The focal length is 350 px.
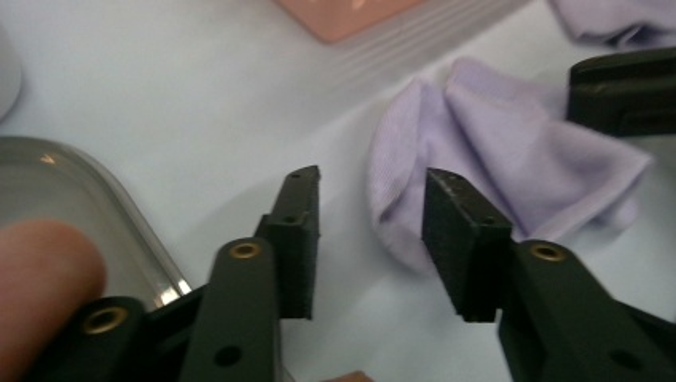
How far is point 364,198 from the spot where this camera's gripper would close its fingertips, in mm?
12

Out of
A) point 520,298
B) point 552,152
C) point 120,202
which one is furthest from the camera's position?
point 552,152

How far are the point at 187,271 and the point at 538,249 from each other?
0.092 m

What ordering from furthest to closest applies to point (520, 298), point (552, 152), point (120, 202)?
point (552, 152)
point (120, 202)
point (520, 298)

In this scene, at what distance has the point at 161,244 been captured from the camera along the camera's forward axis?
10.5cm

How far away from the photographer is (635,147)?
0.537 feet

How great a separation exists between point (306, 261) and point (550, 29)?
0.685ft

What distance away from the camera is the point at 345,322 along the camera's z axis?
105 millimetres

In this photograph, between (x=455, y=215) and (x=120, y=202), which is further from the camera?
(x=120, y=202)

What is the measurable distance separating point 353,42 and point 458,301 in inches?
5.09

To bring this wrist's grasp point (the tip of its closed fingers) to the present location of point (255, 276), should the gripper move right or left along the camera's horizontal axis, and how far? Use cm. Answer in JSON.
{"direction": "left", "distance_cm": 2.5}

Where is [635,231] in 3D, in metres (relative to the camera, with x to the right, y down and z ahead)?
(0.122, 0.017, 0.141)

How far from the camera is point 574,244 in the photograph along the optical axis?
133 millimetres

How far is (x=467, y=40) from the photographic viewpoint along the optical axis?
0.179 metres

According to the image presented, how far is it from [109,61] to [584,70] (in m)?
0.196

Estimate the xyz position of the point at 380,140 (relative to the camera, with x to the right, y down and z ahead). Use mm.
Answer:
(14, -16, 112)

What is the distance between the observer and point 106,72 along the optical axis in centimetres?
13.0

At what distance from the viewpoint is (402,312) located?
10.9cm

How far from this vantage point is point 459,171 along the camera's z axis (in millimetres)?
126

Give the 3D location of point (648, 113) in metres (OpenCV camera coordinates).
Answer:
(0.116, -0.029, 0.129)

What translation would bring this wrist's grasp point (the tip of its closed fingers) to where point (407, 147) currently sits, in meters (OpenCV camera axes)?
(0.013, -0.016, 0.002)

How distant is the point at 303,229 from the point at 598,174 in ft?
0.346

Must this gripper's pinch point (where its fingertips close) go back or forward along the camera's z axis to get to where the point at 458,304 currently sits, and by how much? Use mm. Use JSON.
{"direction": "back", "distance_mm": 35}

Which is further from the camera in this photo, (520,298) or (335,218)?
(335,218)

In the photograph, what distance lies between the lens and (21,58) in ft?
0.413
